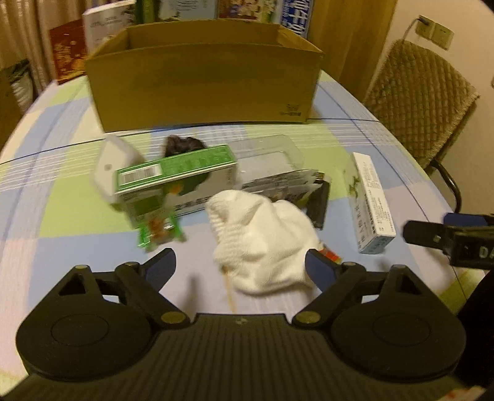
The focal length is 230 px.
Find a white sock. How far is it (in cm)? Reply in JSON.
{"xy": [262, 244], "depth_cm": 17.0}
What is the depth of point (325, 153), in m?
0.324
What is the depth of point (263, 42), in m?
0.415
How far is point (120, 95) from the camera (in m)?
0.266
